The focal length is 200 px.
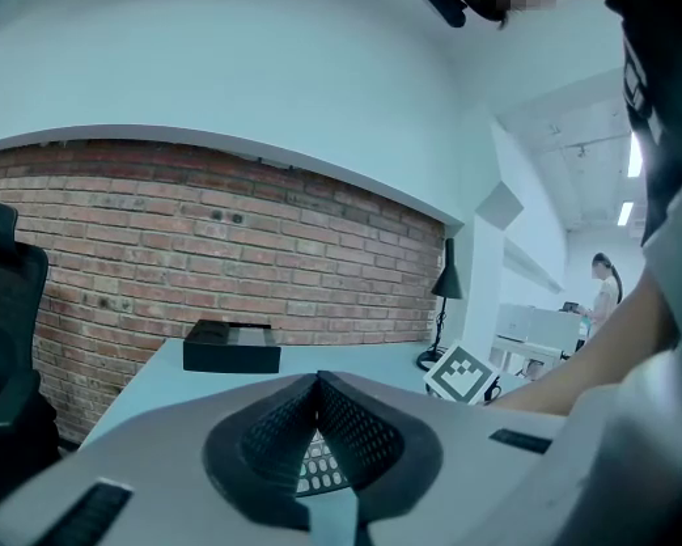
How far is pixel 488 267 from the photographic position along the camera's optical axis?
39.67 inches

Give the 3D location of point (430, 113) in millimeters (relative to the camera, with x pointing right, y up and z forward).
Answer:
(507, 866, 872)

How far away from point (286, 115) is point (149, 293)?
2.437 feet

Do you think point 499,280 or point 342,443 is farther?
point 499,280

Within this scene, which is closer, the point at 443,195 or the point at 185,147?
the point at 185,147

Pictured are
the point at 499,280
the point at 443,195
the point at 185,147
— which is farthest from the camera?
the point at 499,280

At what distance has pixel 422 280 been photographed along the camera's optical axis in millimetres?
1016

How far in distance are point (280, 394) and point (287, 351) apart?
62.0 centimetres

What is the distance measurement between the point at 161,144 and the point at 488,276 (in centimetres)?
163.5

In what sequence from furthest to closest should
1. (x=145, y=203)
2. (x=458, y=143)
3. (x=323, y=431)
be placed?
(x=458, y=143) > (x=145, y=203) > (x=323, y=431)

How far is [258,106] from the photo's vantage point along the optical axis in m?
0.48

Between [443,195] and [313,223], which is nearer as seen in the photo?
[313,223]

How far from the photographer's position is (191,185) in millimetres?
520

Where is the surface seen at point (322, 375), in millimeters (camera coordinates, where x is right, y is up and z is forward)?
(-9, -55, 99)

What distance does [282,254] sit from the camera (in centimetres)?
68.1

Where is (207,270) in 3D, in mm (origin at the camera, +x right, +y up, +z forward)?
(-438, 10, 561)

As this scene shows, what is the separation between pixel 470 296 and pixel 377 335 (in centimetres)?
52.1

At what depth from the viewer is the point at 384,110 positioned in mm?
719

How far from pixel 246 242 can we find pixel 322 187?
14.38 inches

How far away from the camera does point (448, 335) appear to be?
969 millimetres

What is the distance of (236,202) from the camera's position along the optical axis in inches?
23.50

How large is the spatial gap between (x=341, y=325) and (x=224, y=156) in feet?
2.58

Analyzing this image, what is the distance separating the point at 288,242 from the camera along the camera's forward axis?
68.9 centimetres
